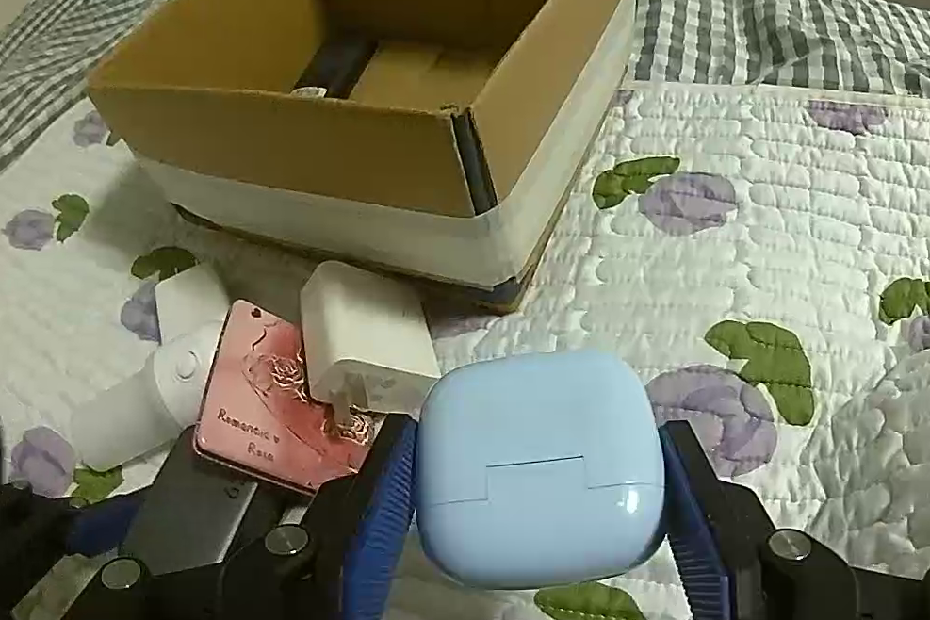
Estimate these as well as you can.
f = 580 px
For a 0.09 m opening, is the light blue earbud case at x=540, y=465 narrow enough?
Yes

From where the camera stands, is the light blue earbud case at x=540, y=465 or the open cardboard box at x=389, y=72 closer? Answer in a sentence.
Depth-wise, of the light blue earbud case at x=540, y=465 and the open cardboard box at x=389, y=72, the nearer is the light blue earbud case.

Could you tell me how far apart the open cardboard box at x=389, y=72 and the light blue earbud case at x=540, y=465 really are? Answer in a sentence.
The actual distance between the open cardboard box at x=389, y=72 and the light blue earbud case at x=540, y=465 is close to 31.3 cm.

